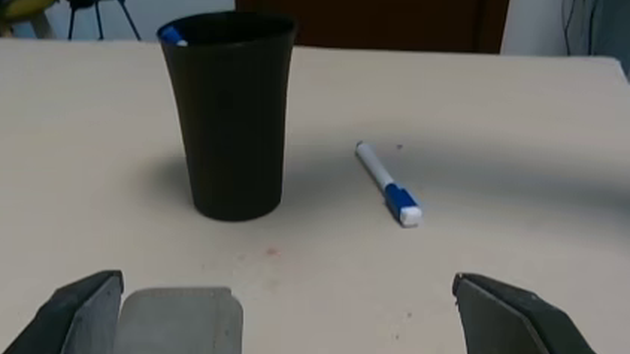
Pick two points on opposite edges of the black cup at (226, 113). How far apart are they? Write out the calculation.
Physical size ≈ 13.1 cm
Edge pixels: (226, 12), (226, 220)
Size in the image = 220 − 12 = 208 px
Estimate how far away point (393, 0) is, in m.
1.919
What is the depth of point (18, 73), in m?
0.678
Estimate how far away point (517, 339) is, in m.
0.094
